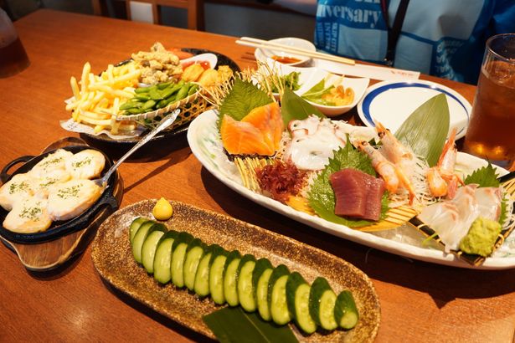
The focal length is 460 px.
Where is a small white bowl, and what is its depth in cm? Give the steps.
Position in the image: (345, 83)
Opposite edges: (308, 102), (368, 86)
Size in pixels = sqrt((368 - 308)^2 + (102 - 86)^2) = 62 px
Real size: about 8.0 cm
Depth = focal length * real size / size in pixels = 460 * 8.0 / 62 = 59.4 cm
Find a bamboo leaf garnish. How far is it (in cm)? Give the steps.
Position in the image: (427, 129)
Opposite edges: (418, 154), (440, 94)
Size in pixels = sqrt((440 - 418)^2 + (154 - 94)^2) = 64 px
Real size: about 7.0 cm
Depth = focal length * real size / size in pixels = 460 * 7.0 / 64 = 50.3 cm
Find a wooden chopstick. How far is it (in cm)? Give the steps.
Position in the image: (290, 49)
Opposite edges: (236, 40), (355, 62)
Size in pixels = sqrt((355 - 236)^2 + (62 - 40)^2) = 121 px
Real size: about 18.4 cm
Depth = focal length * real size / size in pixels = 460 * 18.4 / 121 = 70.0 cm
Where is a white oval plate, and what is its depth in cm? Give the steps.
Position in the image: (409, 100)
Opposite edges: (360, 101), (471, 106)
Size in pixels = sqrt((471 - 360)^2 + (106 - 101)^2) = 111 px
Real size: about 14.1 cm
Depth = focal length * real size / size in pixels = 460 * 14.1 / 111 = 58.4 cm
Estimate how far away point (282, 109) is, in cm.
54.6
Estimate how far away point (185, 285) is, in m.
0.414
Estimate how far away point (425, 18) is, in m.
0.709
